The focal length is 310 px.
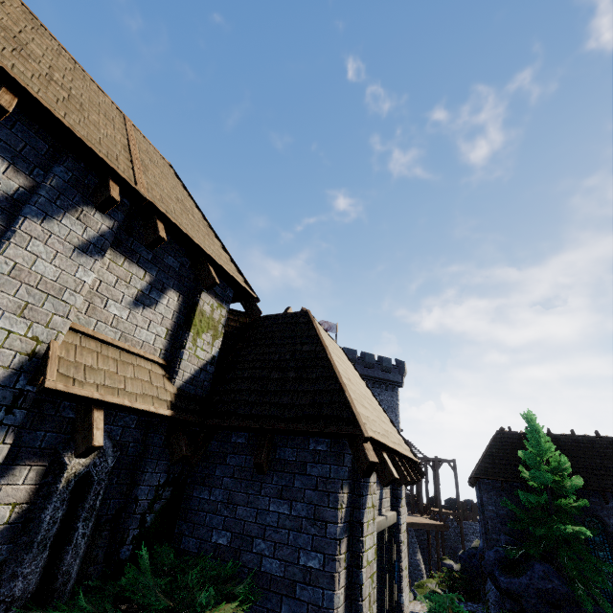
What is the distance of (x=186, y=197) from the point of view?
755cm

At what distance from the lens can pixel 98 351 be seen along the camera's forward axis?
441 cm

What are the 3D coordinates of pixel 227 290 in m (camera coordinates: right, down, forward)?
(-1.82, -0.36, 7.07)

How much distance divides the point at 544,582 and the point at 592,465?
27.2 feet

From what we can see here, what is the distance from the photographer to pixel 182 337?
5.84 m

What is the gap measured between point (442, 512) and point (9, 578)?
146 feet

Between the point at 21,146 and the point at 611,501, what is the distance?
2850 cm

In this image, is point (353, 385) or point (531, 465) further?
point (531, 465)

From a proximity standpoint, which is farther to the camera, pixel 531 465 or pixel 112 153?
pixel 531 465

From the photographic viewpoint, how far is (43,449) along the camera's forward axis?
3.78m

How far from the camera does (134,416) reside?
16.1 ft

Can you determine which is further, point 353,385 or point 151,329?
point 353,385

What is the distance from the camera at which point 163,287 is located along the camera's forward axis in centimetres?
568

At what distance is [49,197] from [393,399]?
38.8 metres

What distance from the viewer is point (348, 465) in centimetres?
501

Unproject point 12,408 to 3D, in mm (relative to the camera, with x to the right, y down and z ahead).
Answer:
(-3253, 1130, 3396)

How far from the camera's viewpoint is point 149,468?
4.84 metres

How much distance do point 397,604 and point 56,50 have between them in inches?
525

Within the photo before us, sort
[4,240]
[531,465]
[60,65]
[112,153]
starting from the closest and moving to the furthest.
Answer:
[4,240] < [112,153] < [60,65] < [531,465]

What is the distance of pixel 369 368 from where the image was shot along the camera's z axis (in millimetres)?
37562

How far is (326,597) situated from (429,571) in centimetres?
3709

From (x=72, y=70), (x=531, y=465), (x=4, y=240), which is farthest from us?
(x=531, y=465)

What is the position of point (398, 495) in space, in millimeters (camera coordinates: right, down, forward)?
(2407, 4925, 7980)
